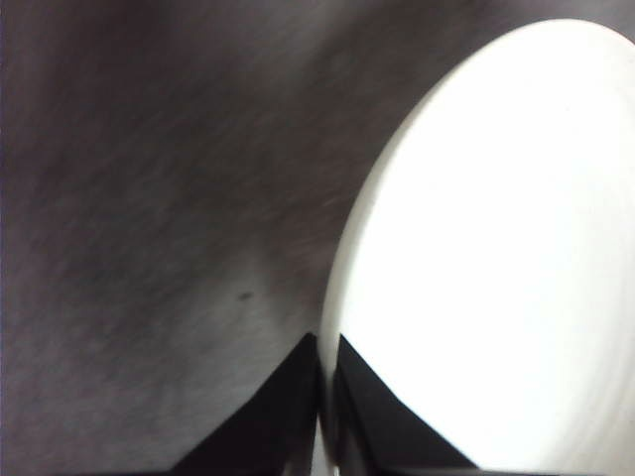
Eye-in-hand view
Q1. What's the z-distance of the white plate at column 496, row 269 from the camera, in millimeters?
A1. Maybe 177 mm.

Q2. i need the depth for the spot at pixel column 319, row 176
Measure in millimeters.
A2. The camera is 172 mm from the spot at pixel column 319, row 176.

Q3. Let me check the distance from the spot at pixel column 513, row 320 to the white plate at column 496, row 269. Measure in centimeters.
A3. About 2.6 cm, straight-line.

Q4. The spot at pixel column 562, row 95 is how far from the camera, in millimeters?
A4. Close to 170 mm.

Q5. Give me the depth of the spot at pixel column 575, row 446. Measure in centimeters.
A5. Approximately 20.5 cm.

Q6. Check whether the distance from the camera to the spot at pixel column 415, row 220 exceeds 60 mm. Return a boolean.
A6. true

